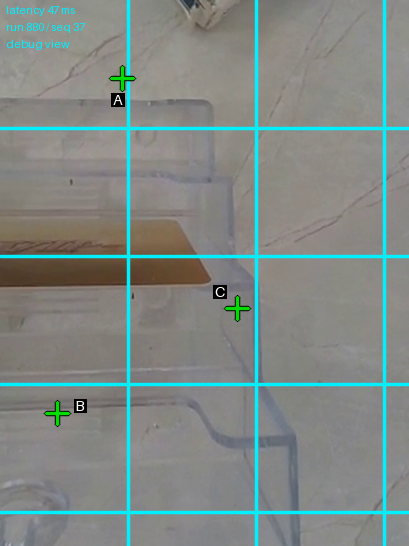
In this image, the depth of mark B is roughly 19 cm.
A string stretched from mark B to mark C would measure 7 cm.
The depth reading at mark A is 18 cm.
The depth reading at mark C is 20 cm.
